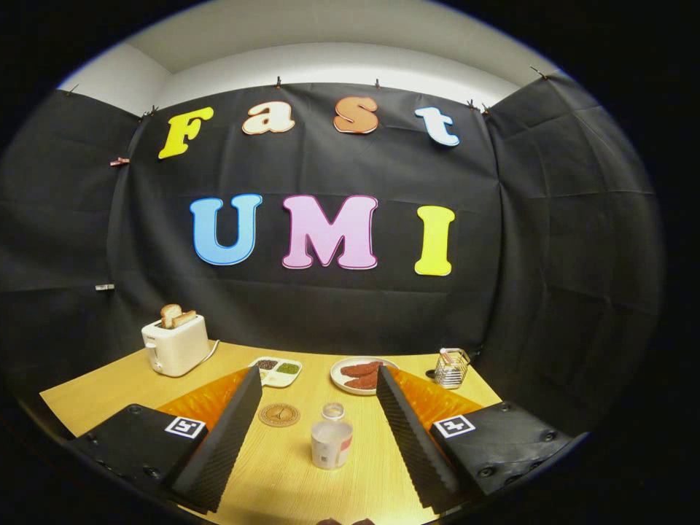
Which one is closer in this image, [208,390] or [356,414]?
[208,390]

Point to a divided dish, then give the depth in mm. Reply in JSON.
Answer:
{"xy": [275, 371], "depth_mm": 576}

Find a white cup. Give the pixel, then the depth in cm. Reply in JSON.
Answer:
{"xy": [331, 443], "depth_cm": 23.1}

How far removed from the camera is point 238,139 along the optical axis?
0.820 meters

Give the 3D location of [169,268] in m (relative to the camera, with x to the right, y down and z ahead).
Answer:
(-0.756, 0.022, 0.800)

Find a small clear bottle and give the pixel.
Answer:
[332, 410]

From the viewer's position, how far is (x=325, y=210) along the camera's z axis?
0.852m

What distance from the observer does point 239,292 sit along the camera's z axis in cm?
82.8

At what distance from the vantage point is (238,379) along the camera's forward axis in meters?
0.113

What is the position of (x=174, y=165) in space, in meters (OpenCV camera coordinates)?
(-0.788, -0.533, 0.795)

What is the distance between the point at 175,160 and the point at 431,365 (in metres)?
1.418

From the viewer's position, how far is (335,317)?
85.6 centimetres

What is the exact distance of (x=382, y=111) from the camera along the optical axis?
87.2cm

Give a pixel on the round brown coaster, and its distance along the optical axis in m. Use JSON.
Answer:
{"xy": [279, 415], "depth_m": 0.374}

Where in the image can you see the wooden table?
(100,390)

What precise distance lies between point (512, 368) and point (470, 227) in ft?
2.326

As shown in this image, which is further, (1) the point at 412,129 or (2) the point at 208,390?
(1) the point at 412,129

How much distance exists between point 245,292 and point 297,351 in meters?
0.329

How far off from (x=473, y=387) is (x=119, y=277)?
60.65 inches

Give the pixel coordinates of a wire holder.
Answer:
(452,367)

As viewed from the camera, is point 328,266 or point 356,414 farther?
point 328,266

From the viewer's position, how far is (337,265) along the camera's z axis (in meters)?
0.855

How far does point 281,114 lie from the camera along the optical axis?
0.833m
